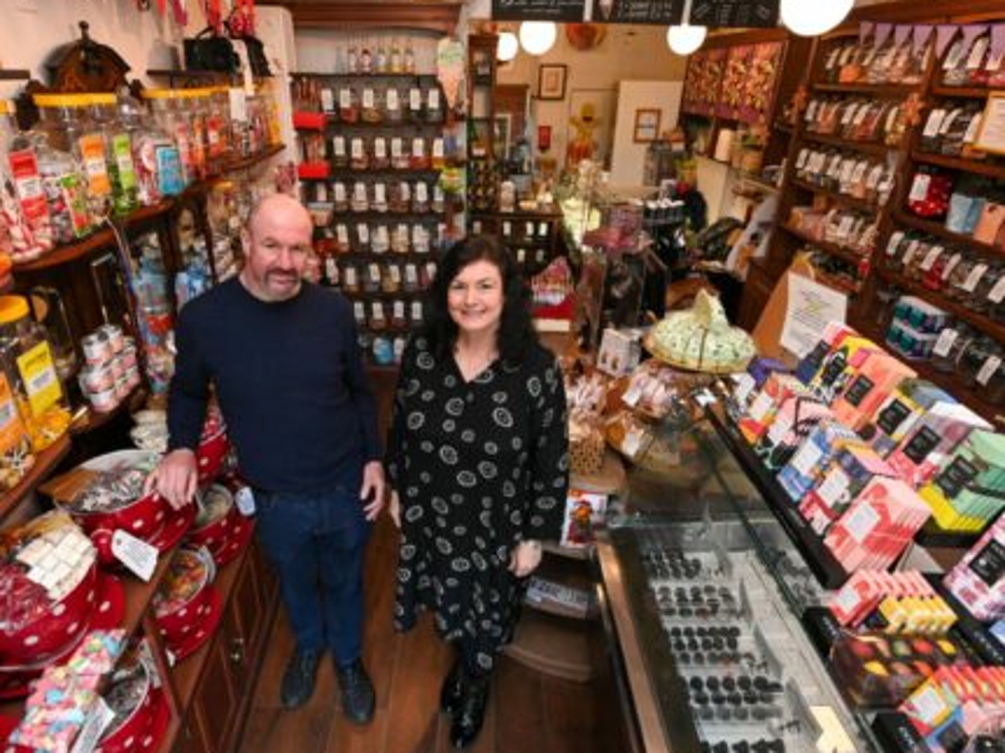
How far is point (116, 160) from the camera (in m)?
1.737
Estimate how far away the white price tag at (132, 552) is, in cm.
155.6
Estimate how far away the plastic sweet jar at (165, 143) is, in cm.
215.8
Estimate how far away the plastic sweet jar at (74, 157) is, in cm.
161.5
